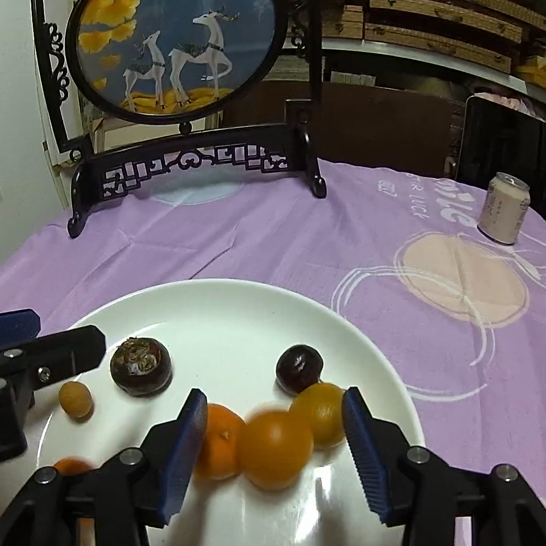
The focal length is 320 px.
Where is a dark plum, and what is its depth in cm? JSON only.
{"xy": [299, 368], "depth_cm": 18.0}
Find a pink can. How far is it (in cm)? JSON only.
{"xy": [504, 207], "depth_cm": 31.6}
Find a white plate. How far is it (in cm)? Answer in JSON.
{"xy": [230, 309], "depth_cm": 22.8}
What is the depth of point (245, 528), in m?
0.14
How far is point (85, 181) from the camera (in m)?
0.39
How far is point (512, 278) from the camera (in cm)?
28.5
